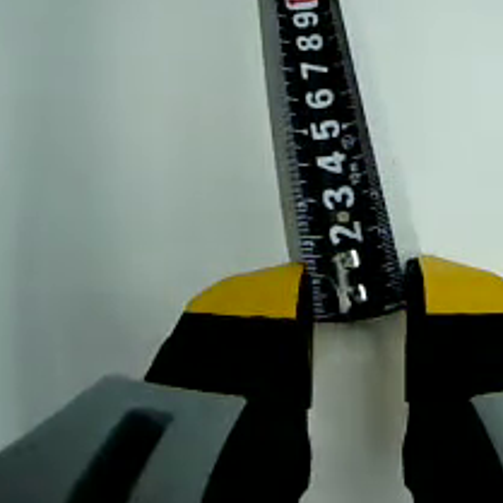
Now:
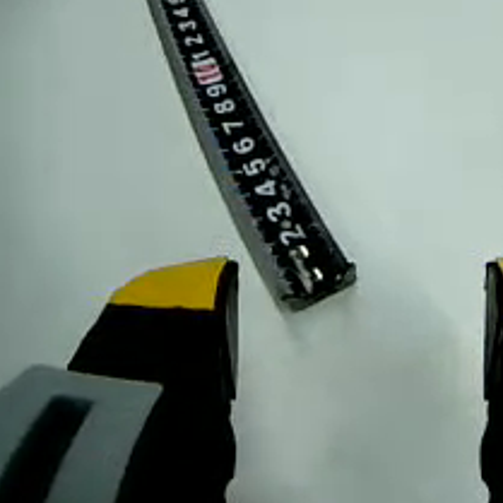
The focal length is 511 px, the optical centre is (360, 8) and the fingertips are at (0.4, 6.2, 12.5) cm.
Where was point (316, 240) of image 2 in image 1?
[374, 250]
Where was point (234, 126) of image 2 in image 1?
[315, 70]
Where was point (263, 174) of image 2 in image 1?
[333, 143]
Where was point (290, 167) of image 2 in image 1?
[368, 141]
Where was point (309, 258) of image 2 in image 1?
[357, 270]
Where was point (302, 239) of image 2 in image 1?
[356, 242]
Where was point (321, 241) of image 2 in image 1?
[380, 253]
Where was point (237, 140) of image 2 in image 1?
[313, 90]
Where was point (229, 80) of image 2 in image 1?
[324, 11]
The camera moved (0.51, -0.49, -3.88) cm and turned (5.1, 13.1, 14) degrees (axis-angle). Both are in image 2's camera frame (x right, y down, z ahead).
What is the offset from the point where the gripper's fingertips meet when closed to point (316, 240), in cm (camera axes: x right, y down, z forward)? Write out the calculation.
In image 1: (374, 250)
Lens distortion: too large to triangulate
Depth by eye ≈ 15.5 cm
Right of the camera ≈ -1.4 cm
Down from the camera ≈ 7.6 cm
Offset = (right, down, depth) − fingertips = (-1.4, 7.6, 15.5) − (0.4, 6.2, 12.5) = (-1.8, 1.4, 3.0) cm
Between the fingers? no
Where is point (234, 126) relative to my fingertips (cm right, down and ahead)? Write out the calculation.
In image 1: (315, 70)
Lens distortion: too large to triangulate
Depth by eye ≈ 18.6 cm
Right of the camera ≈ -4.8 cm
Down from the camera ≈ 4.5 cm
Offset = (right, down, depth) − fingertips = (-4.8, 4.5, 18.6) − (0.4, 6.2, 12.5) = (-5.2, -1.7, 6.1) cm
Between the fingers? no
